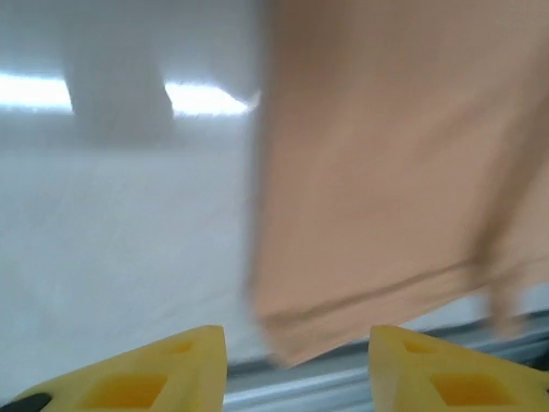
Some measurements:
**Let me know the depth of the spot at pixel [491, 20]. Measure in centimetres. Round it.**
12cm.

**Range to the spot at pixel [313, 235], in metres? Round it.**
0.16m.

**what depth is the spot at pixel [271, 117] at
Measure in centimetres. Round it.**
12cm.

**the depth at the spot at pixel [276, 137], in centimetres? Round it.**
13cm.

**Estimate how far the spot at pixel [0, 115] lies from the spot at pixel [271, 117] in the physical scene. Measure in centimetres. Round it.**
7cm.

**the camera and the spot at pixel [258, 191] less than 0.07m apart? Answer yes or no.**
No.

